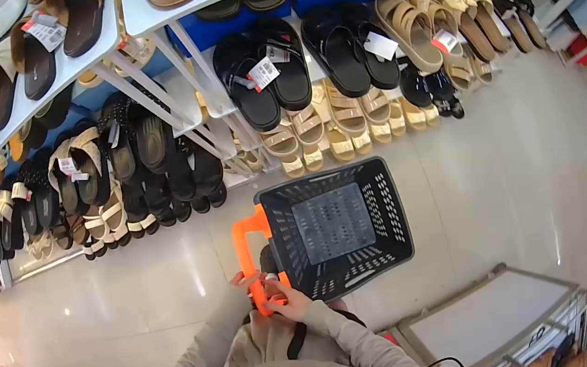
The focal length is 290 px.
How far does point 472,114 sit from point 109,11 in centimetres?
158.2

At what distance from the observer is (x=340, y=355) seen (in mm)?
474

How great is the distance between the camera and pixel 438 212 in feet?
4.564

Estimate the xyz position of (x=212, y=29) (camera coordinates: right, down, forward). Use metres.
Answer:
(-0.174, -0.358, 0.565)

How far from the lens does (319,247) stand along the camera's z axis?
1333 millimetres

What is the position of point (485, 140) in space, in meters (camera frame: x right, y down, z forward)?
(1.086, -0.259, 1.320)

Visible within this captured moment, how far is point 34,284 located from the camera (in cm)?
141.3

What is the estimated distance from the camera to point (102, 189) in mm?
565

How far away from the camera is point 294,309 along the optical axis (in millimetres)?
516

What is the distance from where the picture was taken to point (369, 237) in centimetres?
131.2

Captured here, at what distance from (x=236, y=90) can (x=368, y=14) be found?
39.4 cm

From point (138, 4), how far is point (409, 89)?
85.2 centimetres

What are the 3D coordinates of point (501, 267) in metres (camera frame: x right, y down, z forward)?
(1.233, 0.446, 1.277)

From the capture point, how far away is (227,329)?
47.2 centimetres

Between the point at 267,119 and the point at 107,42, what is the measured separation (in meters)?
0.341

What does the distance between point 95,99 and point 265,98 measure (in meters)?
0.442

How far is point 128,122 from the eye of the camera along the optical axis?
554 mm

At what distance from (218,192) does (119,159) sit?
2.318 feet
